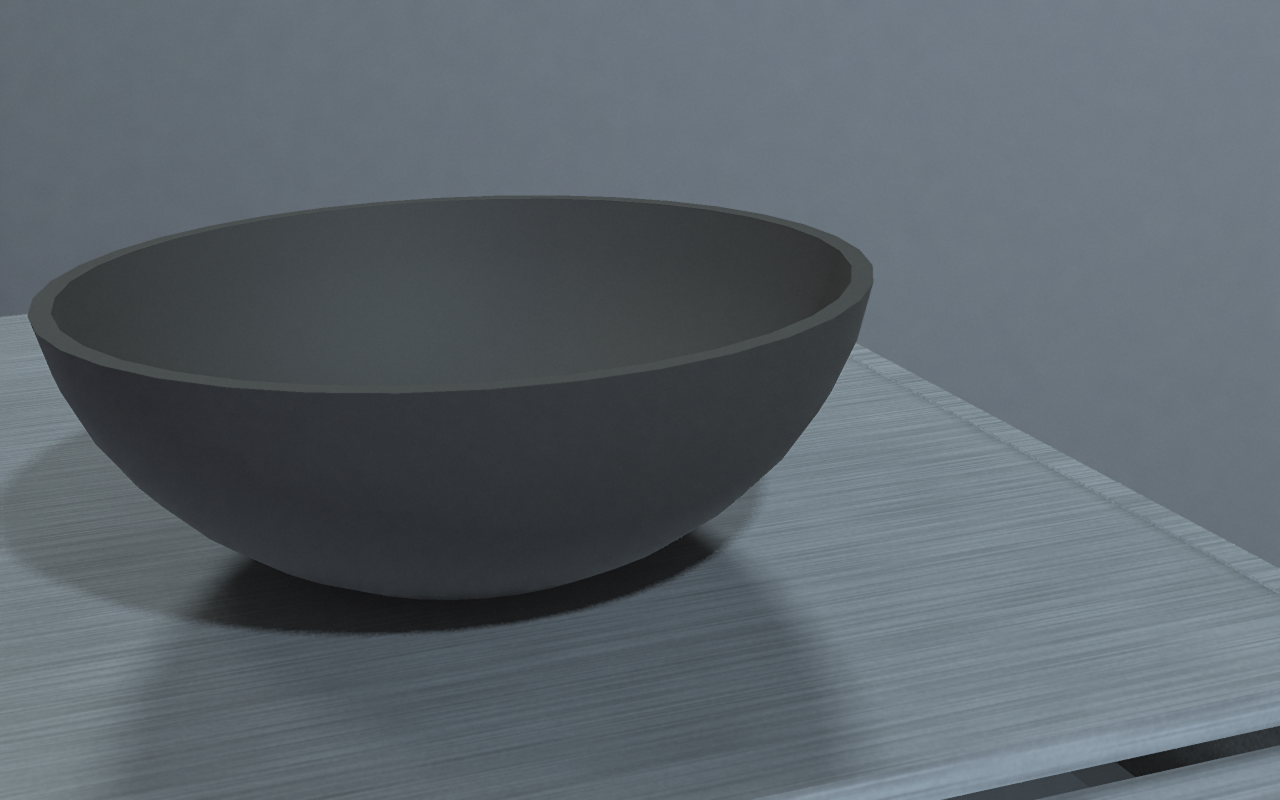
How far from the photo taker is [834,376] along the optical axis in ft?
0.814

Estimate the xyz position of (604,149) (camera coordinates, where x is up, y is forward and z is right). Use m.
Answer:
(0.386, 2.847, -0.055)

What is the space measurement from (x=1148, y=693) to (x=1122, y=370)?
2455mm

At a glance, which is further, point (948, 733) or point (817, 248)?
point (817, 248)

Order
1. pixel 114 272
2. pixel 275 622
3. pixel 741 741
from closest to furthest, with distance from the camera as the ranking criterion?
pixel 741 741, pixel 275 622, pixel 114 272

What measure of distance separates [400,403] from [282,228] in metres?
0.108

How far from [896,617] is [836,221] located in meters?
2.503

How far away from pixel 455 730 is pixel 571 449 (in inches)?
1.39

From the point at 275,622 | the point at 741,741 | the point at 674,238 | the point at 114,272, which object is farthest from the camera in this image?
the point at 674,238

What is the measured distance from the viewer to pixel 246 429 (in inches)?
8.48

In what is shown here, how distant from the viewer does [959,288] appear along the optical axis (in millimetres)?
2664

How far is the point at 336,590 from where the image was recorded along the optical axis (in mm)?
257

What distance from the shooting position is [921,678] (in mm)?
225

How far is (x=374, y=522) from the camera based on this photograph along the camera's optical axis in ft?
0.728

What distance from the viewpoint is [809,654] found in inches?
9.16

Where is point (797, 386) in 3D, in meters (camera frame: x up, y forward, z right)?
(0.002, 0.235, 0.020)

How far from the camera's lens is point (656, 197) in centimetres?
283.1

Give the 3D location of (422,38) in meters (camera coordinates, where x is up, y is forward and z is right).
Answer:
(0.573, 2.931, -0.345)

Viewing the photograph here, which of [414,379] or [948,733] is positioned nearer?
[948,733]

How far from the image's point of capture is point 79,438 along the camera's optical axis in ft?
1.068

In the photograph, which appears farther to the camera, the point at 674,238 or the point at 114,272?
the point at 674,238

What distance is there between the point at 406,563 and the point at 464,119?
276.0 centimetres
